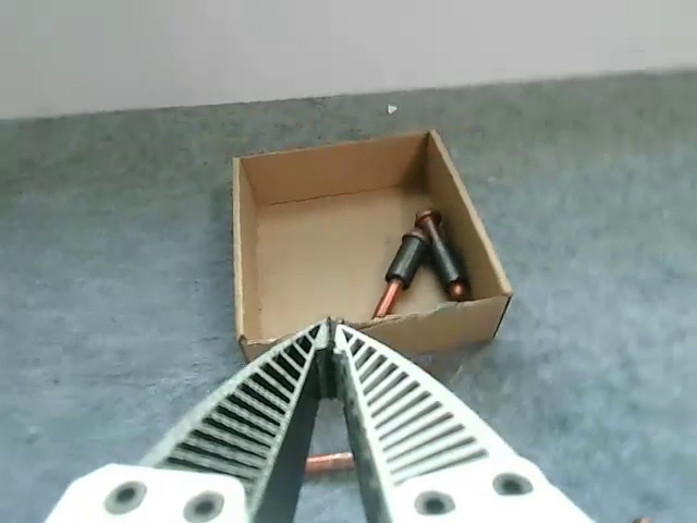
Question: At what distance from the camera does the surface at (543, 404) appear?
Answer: about 0.280 metres

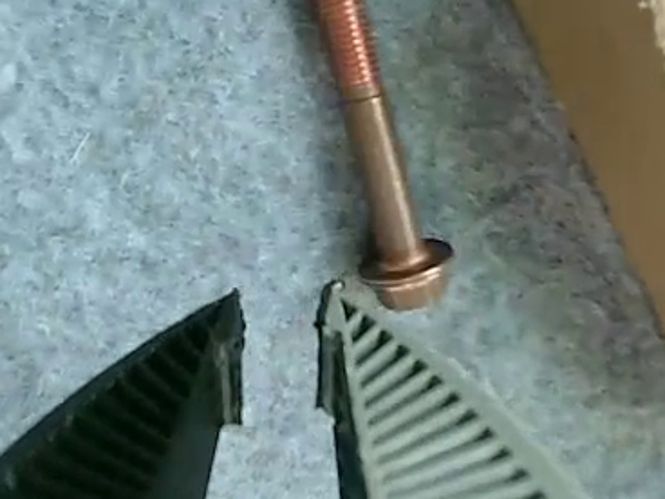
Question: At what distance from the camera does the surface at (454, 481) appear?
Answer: about 0.097 metres

